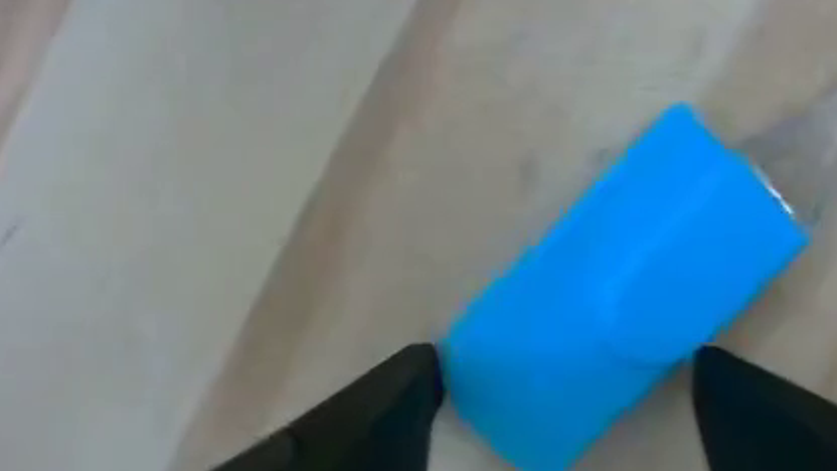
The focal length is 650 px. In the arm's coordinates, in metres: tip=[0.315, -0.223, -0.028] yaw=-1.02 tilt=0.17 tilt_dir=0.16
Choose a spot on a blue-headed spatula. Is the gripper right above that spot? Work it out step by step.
Blue-headed spatula: at (630, 284)
Where the gripper would land: (564, 373)
Offset right in the picture ≈ 0.008 m
Offset up in the picture ≈ 0.017 m
Picture right, in the arm's axes = (cos(yaw), sin(yaw)) = (cos(-1.02), sin(-1.02)) = (0.523, -0.852)
Picture up, in the arm's axes = (-sin(yaw), cos(yaw)) = (0.852, 0.523)
Move = offset right * picture right + offset up * picture up = 0.008 * (0.523, -0.852) + 0.017 * (0.852, 0.523) = (0.019, 0.002) m
New position = tip + move = (0.315, -0.223) + (0.019, 0.002) = (0.334, -0.221) m
Distance to move = sqrt(0.019^2 + 0.002^2) = 0.019 m
Lined up (within 0.02 m)? 0.019 < 0.02, so yes
